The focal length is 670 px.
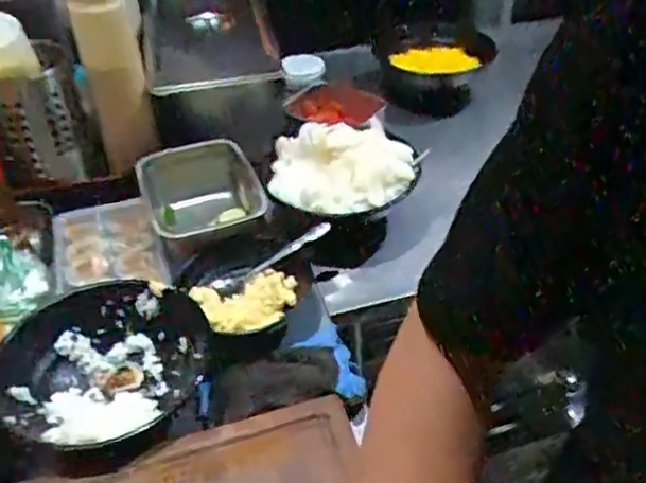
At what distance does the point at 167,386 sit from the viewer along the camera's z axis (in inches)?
25.76

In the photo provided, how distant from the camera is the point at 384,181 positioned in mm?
788

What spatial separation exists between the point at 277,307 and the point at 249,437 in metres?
0.172

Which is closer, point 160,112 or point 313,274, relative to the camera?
point 313,274

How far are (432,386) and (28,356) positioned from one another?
437 mm

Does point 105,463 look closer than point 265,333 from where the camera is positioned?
Yes

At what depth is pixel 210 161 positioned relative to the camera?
0.892 m

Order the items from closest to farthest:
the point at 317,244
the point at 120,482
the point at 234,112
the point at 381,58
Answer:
the point at 120,482
the point at 317,244
the point at 234,112
the point at 381,58

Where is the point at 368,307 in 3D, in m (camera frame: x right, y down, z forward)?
(0.052, 0.076, 0.763)

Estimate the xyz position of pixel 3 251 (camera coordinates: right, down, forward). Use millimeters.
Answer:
(-365, 12, 788)

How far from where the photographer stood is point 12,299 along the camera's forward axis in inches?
29.70

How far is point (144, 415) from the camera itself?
617 mm

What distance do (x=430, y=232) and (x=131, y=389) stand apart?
39.1 cm

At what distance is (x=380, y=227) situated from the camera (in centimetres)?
79.2

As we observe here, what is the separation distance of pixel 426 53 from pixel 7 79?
0.650 meters

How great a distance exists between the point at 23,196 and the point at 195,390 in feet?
1.316

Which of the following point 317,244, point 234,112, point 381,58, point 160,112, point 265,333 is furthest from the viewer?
point 381,58

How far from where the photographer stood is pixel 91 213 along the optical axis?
0.845 metres

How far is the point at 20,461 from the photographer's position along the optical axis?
1.796ft

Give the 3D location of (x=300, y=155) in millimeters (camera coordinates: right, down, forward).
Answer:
(-27, -106, 835)

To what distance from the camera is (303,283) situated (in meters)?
0.751

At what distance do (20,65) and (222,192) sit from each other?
28.1 centimetres

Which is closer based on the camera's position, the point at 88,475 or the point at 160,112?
the point at 88,475
